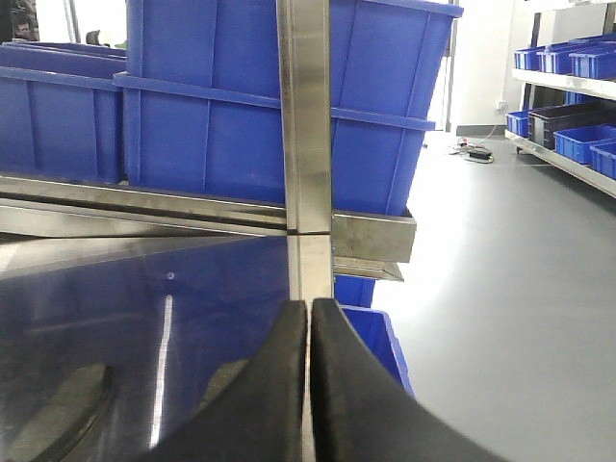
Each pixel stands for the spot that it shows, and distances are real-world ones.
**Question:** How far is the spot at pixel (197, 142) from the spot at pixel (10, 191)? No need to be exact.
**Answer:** 276 mm

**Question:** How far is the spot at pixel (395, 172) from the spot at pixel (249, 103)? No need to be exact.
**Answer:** 245 mm

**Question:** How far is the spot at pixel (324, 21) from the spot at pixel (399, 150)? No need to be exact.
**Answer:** 239 mm

